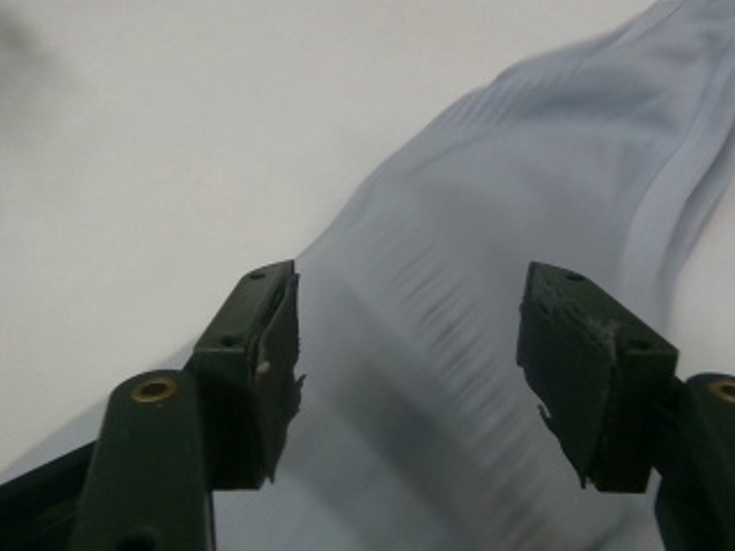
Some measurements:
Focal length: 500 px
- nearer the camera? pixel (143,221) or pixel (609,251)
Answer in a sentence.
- Pretty sure it's pixel (609,251).
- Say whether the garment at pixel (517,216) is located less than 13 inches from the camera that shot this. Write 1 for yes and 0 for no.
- 1
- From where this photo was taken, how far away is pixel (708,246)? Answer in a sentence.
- It's 7.9 inches away.
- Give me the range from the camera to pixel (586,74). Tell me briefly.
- 8.1 inches.
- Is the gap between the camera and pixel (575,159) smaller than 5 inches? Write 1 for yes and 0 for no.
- 0
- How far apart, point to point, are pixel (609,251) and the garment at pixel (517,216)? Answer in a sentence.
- I get 1.5 inches.
